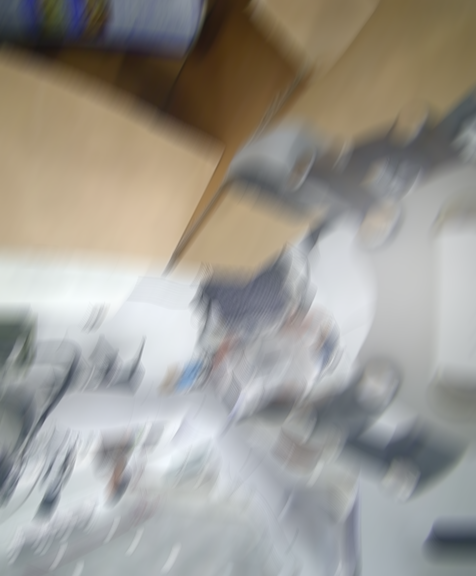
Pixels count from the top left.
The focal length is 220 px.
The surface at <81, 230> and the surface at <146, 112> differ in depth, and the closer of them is the surface at <81, 230>.
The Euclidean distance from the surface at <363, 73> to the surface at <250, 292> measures 0.66 m.
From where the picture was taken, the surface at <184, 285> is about 1.77 m away.
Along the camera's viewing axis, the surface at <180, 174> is 0.15 m out.
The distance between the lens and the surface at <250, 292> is 0.76 m.
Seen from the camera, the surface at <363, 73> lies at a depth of 0.11 m.
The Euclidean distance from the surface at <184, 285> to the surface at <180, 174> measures 1.65 m.
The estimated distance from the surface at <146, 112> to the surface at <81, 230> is 0.16 m.
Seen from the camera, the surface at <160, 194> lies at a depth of 0.16 m.
